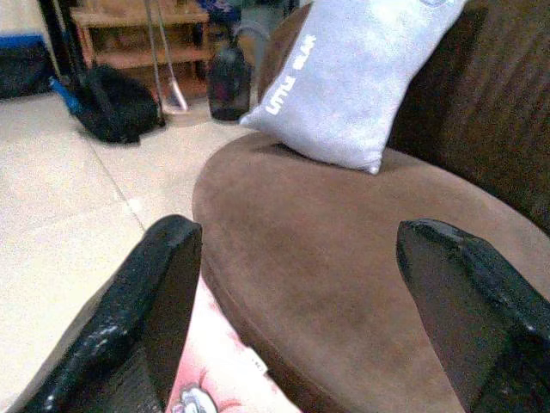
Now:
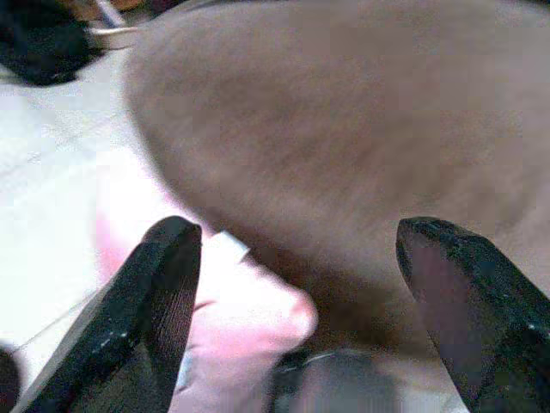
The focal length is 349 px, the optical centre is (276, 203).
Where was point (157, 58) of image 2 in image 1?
[230, 193]
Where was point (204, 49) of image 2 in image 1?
[265, 199]
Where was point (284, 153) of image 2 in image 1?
[310, 303]
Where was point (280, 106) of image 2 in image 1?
[312, 265]
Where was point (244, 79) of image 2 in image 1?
[291, 235]
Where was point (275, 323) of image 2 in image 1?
out of view
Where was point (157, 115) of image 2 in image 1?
[224, 241]
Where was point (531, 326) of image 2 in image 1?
on the gripper
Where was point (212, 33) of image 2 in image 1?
[273, 187]
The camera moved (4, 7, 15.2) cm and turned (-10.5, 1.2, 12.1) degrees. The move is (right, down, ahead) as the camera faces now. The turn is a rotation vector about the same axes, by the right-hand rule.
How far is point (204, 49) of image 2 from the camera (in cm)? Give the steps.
Match in image 1: (265, 199)
Lens distortion: small
Without the rotation = (265, 199) rotated by (10.5, -1.2, -12.1) degrees = (250, 138)
Parallax in y = 138 - 49 = 89 px
Pixels from centre = 138 - 203 = -65 px
Depth = (focal length · move down - pixels from centre · move ahead) / parallax = (349 · 7 - (-65) · 15.2) / 89 = (2443 - (-988)) / 89 = 3431 / 89 = 38.6 cm
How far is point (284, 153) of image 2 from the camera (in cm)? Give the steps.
Match in image 1: (310, 303)
Lens distortion: small
Without the rotation = (310, 303) rotated by (10.5, -1.2, -12.1) degrees = (315, 229)
Parallax in y = 229 - 153 = 76 px
Pixels from centre = 229 - 203 = 26 px
Depth = (focal length · move down - pixels from centre · move ahead) / parallax = (349 · 7 - 26 · 15.2) / 76 = (2443 - 395.2) / 76 = 2047.8 / 76 = 26.9 cm
